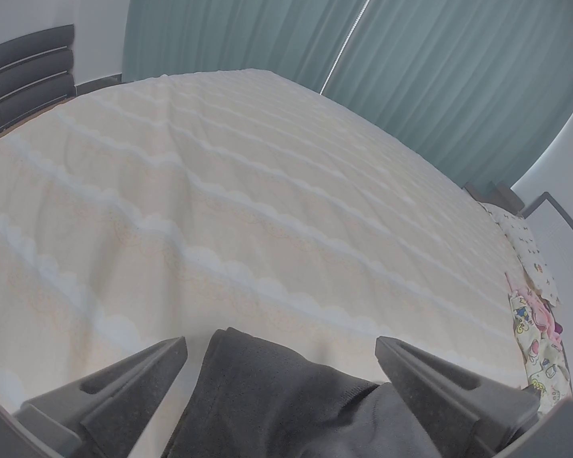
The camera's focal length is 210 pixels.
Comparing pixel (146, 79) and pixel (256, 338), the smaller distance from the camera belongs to pixel (256, 338).
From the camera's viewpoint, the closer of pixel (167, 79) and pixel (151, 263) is pixel (151, 263).
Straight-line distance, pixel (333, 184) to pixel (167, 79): 0.450 m.
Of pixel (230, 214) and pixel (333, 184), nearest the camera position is pixel (230, 214).
